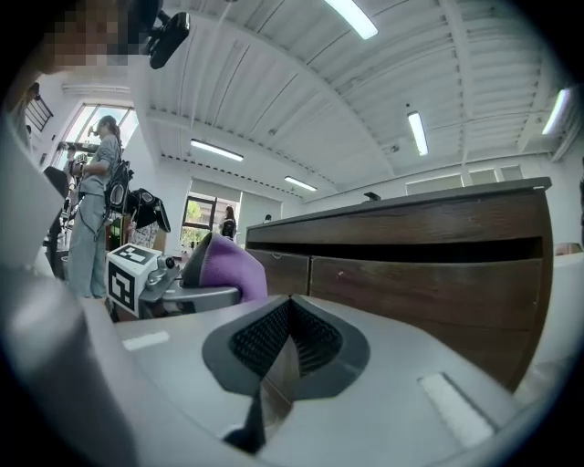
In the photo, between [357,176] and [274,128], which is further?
[357,176]

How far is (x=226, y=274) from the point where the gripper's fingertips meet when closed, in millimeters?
100

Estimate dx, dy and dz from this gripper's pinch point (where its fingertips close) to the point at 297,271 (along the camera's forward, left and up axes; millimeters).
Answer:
(210, -21, -53)

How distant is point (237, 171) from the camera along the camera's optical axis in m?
4.067

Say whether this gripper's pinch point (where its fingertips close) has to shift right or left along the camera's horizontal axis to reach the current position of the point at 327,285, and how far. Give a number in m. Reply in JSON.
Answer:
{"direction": "right", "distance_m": 0.075}

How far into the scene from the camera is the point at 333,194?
16.223 ft

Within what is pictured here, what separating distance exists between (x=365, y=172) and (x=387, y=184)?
0.763 meters

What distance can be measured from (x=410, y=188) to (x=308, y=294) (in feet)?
14.498

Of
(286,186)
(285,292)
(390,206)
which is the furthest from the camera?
(286,186)

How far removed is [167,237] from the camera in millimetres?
3165

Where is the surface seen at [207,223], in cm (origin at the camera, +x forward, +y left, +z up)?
(405.4, 272.1, 11.4)

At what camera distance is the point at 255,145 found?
9.214ft

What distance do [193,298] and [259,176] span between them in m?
4.721

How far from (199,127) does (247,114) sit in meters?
1.038

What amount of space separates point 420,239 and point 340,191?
4881mm

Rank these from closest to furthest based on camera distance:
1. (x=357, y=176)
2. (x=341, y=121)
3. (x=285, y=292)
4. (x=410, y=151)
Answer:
(x=285, y=292), (x=341, y=121), (x=410, y=151), (x=357, y=176)

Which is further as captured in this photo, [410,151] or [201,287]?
[410,151]

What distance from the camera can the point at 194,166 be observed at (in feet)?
11.792

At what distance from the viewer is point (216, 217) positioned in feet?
13.886

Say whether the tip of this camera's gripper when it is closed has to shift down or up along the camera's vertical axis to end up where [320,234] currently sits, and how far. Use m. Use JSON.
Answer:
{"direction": "up", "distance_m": 0.036}

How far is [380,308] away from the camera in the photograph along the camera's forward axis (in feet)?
0.541

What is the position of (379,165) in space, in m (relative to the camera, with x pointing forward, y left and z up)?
(3.136, -2.318, 1.623)

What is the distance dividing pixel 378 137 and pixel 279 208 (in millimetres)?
4187

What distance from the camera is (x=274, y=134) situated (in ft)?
8.306

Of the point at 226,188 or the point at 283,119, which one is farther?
the point at 226,188

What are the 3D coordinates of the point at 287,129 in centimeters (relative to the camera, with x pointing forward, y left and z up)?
(237.5, 7.8, 191.1)

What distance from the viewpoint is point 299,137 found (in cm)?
258.6
